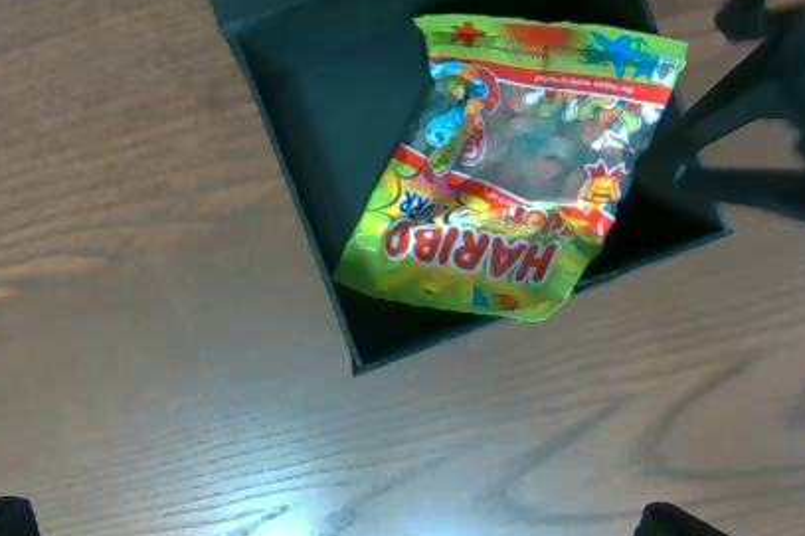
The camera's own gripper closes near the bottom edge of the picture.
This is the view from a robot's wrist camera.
Where does the box seen at (317, 8) sit laterally compared with the fingertips in cm?
left: 0.6

How far does the TCP still need to travel forward to reach the level of the box seen at (317, 8) in cm?
28.9

